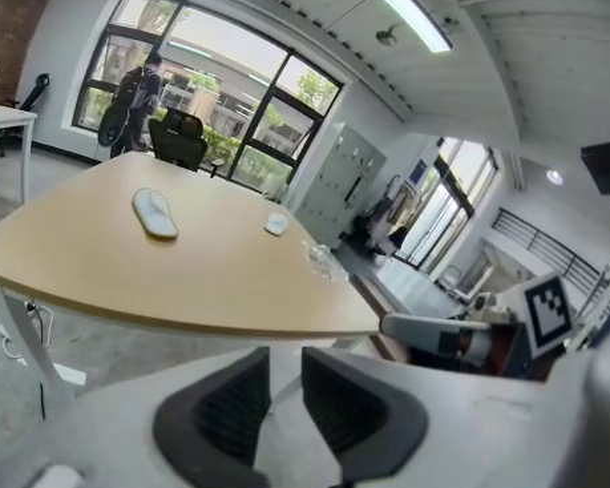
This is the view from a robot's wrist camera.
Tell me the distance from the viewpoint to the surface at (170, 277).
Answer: About 30.8 centimeters
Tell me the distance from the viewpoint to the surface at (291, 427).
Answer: About 76.7 centimeters
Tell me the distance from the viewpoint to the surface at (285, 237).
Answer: About 81.7 centimeters
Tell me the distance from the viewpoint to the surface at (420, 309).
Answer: About 288.7 centimeters
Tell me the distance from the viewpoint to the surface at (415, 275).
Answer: About 497.2 centimeters
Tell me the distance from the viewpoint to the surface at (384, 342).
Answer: About 170.8 centimeters
